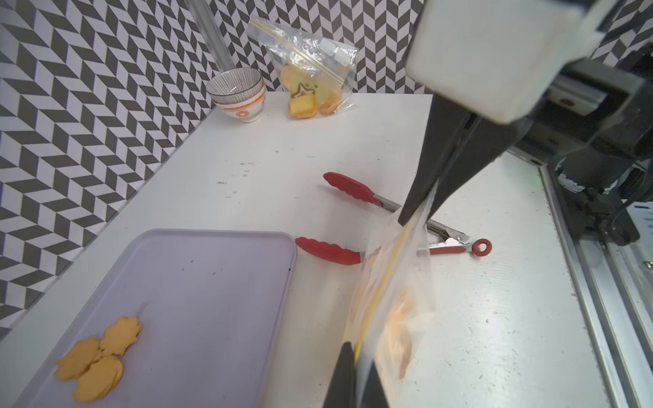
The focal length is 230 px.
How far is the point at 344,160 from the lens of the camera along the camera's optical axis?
409mm

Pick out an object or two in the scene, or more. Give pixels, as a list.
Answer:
- bag [398,283]

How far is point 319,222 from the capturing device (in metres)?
0.340

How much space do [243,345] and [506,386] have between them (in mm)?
268

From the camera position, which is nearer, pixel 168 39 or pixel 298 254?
pixel 298 254

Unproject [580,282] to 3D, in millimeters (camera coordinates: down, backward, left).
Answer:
(72, -254, -268)

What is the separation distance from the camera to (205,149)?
47.9cm

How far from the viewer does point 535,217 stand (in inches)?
11.96

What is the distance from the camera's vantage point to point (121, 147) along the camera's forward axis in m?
0.432

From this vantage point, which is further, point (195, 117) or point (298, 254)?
point (195, 117)

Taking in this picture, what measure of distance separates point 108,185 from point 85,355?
28.2 centimetres

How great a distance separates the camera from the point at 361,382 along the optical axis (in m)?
0.071

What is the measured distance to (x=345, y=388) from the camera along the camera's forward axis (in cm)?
6.7

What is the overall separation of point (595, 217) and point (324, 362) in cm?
36.8

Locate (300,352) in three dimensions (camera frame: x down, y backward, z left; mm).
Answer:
(142, -248, 42)

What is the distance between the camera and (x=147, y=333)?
28.1 cm

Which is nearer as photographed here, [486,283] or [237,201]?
[486,283]

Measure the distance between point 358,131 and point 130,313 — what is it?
0.442m
